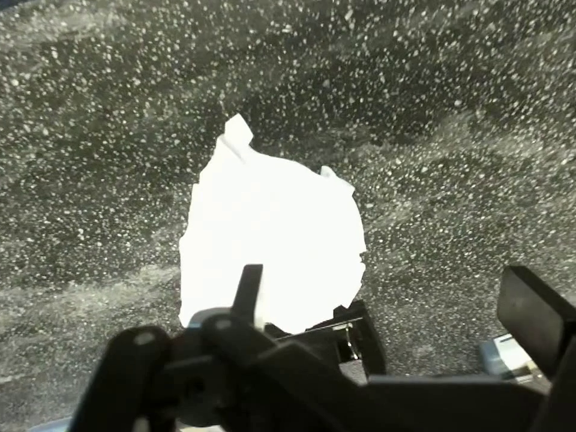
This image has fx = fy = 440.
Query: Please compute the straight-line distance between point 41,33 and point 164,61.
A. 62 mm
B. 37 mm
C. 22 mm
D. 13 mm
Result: A
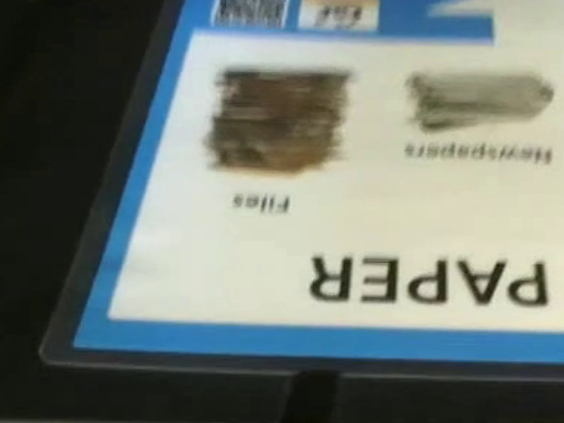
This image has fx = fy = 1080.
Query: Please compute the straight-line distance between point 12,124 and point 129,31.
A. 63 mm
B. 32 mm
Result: A
